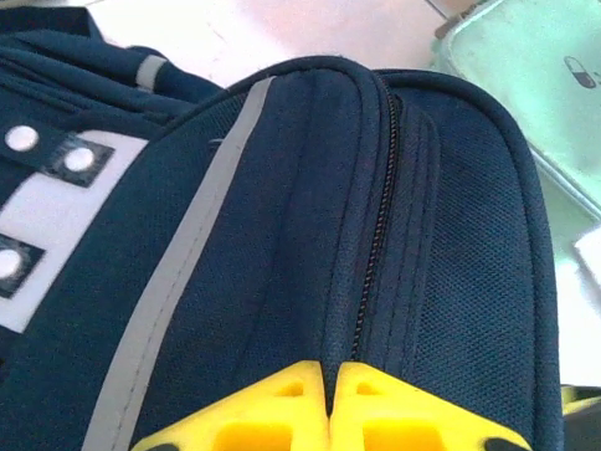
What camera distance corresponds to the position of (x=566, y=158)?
36.2 cm

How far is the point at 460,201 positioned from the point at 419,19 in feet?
1.53

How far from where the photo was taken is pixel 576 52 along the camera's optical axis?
1.386 feet

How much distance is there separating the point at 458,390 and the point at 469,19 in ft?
1.27

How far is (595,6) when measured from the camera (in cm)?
46.1

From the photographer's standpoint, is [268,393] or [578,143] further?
[578,143]

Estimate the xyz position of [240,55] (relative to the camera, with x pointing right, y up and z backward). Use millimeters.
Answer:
(-54, 152, -434)

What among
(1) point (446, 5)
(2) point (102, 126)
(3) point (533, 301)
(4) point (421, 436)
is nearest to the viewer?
(4) point (421, 436)

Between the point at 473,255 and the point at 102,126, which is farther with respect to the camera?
the point at 102,126

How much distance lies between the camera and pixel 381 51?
1.585ft

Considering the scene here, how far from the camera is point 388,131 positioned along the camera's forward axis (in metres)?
0.12

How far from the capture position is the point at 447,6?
1.930 feet

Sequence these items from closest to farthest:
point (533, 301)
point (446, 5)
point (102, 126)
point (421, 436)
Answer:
1. point (421, 436)
2. point (533, 301)
3. point (102, 126)
4. point (446, 5)

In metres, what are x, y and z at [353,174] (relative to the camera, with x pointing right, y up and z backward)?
(0.013, 0.012, -0.116)

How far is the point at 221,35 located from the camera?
17.22 inches

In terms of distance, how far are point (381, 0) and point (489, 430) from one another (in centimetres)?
52.8

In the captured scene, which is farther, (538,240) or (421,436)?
(538,240)

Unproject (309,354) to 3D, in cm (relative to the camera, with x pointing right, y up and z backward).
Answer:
(0.2, -2.5, -9.7)

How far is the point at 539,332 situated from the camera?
99 millimetres

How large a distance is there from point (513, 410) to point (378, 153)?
0.06 metres

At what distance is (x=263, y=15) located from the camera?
461 mm

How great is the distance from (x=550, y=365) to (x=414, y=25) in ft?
1.60

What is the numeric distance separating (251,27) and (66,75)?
0.19m
